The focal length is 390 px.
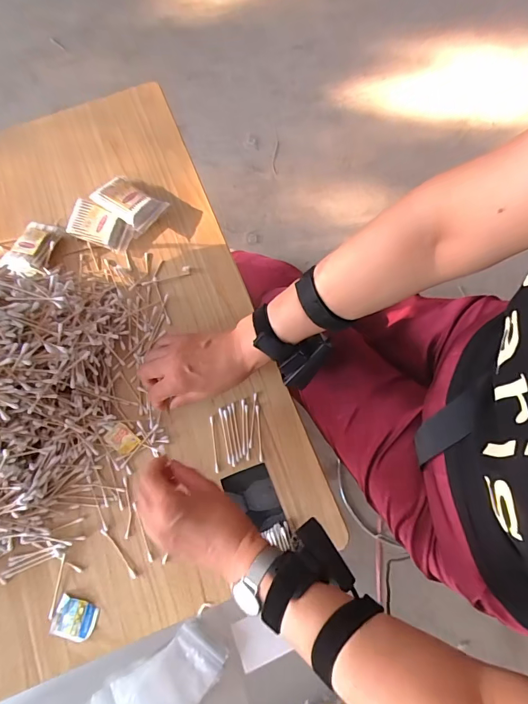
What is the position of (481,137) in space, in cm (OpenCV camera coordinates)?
(78.2, -77.2, 140.2)

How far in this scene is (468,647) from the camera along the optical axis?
0.898 m

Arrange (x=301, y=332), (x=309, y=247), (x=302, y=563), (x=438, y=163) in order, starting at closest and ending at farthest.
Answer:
(x=302, y=563) → (x=301, y=332) → (x=309, y=247) → (x=438, y=163)

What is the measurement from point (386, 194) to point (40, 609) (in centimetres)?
133.9

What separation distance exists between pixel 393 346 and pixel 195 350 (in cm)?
27.5

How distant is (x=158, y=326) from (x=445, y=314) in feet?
1.325

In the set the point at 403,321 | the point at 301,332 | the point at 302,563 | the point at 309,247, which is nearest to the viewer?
the point at 302,563

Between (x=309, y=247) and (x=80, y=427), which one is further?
(x=309, y=247)

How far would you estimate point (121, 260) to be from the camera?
585 mm

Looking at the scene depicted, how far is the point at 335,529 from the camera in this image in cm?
48.5

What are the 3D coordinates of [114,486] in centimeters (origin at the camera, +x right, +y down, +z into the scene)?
(-19.1, 17.2, 49.7)

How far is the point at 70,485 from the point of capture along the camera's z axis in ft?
1.629

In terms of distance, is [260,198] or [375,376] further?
[260,198]

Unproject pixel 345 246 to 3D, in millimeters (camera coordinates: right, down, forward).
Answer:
(79, -102, 375)

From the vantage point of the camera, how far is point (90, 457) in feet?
1.640

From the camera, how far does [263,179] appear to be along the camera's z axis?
53.31 inches

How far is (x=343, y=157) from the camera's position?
1.330 meters

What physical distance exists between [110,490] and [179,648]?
215 mm

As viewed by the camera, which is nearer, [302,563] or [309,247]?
[302,563]

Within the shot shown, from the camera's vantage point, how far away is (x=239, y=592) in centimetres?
35.7

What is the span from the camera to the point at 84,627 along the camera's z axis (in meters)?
0.455

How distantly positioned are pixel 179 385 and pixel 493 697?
14.47 inches

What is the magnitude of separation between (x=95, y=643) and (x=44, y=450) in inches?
9.13
